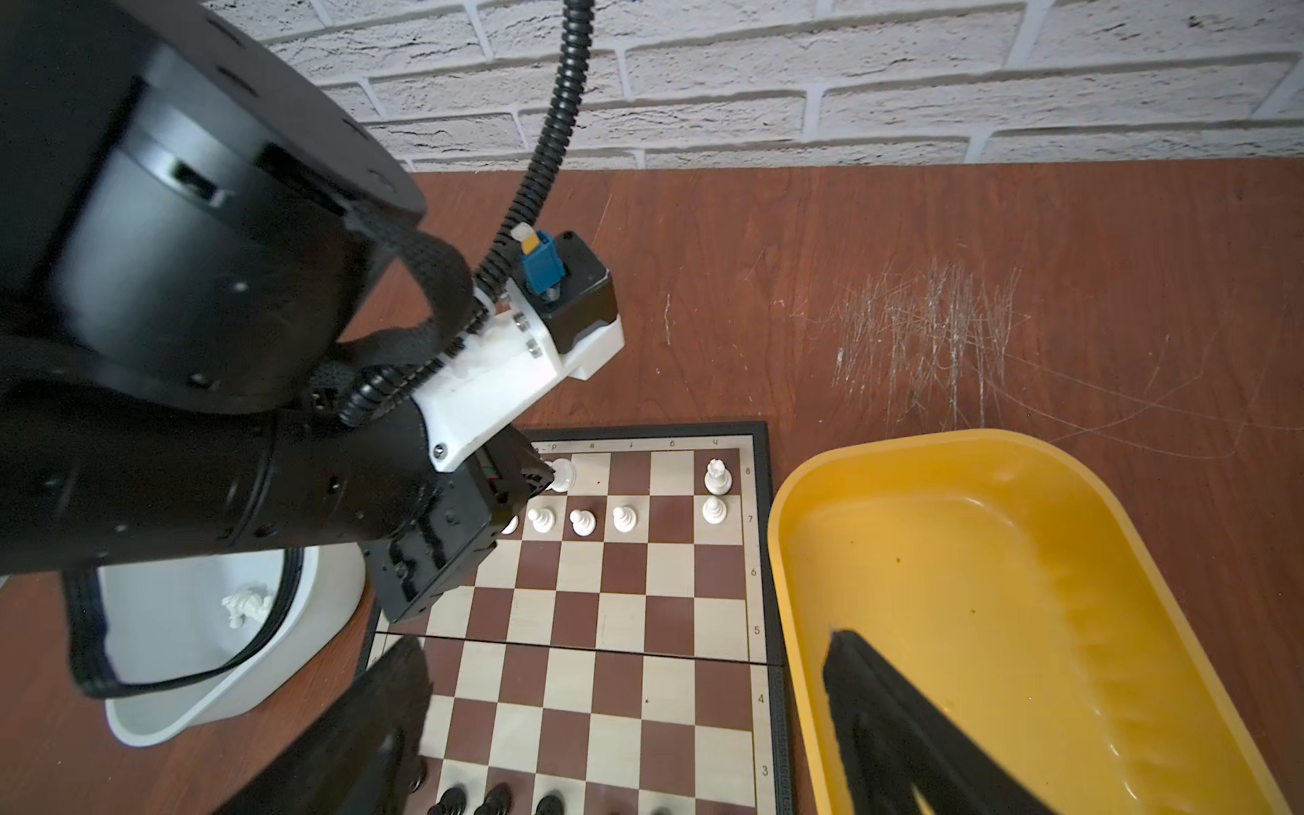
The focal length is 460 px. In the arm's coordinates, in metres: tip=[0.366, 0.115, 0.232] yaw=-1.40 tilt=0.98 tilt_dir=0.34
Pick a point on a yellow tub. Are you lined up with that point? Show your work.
Yellow tub: pixel (989, 452)
Going straight down, the gripper lands at: (704, 658)
Gap right in the picture ≈ 0.166 m
Gap up in the picture ≈ 0.092 m
Picture right, in the arm's axes = (cos(yaw), sin(yaw)) = (cos(-1.40), sin(-1.40)) = (0.170, -0.985)
Picture up, in the arm's axes = (-sin(yaw), cos(yaw)) = (0.985, 0.170)
Move = gap right * picture right + gap up * picture up = 0.166 * (0.170, -0.985) + 0.092 * (0.985, 0.170) = (0.119, -0.148) m
New position = tip + move = (0.366, 0.115) + (0.119, -0.148) = (0.485, -0.033) m
Distance to move = sqrt(0.119^2 + (-0.148)^2) = 0.190 m
Lined up (within 0.02 m)? 0.190 >= 0.02, so no
